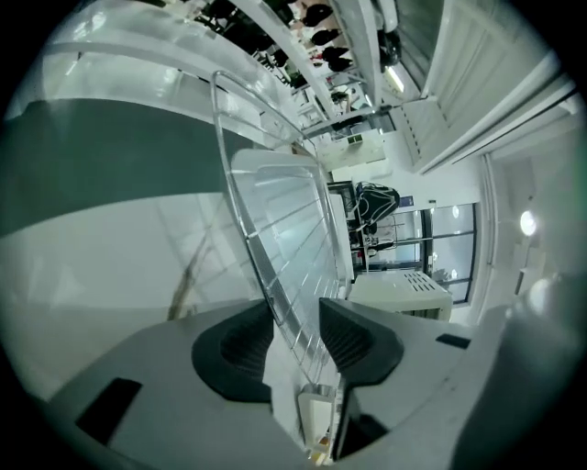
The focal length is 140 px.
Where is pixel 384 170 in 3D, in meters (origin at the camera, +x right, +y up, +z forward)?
(2.388, 1.735, 3.184)

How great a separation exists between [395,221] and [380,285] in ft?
13.249

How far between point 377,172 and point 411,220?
167.0cm

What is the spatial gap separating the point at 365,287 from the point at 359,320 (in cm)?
37.7

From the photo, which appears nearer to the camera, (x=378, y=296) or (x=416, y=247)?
(x=378, y=296)

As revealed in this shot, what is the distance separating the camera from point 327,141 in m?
3.429

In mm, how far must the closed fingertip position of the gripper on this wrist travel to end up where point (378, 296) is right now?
288

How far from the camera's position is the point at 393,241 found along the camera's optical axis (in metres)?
3.360

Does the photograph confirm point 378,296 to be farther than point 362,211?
No

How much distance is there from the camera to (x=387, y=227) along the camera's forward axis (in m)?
3.492

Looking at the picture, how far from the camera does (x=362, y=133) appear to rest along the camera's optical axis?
9.785 feet

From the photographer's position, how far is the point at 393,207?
3.635 ft

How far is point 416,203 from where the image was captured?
3.006 m

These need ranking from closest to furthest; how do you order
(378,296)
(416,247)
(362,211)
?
(378,296) < (362,211) < (416,247)

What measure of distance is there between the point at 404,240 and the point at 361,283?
13.696 feet

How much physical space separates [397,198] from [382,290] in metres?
1.147

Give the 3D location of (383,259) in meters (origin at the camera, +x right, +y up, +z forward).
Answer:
(2.674, -0.763, 3.800)

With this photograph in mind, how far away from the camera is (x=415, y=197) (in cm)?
299.9

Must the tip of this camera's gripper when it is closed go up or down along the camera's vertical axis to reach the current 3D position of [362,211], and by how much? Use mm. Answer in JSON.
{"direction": "up", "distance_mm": 280}

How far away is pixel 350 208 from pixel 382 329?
1.418 meters

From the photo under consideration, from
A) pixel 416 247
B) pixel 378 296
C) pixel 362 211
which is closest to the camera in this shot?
pixel 378 296

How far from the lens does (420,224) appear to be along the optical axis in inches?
123.56

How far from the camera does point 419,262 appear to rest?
331.9 cm

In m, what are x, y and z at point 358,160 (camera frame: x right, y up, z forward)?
(1.624, 1.954, 3.218)

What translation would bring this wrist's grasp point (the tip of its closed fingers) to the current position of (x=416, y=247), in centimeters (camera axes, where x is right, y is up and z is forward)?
(352.1, -32.8, 319.4)
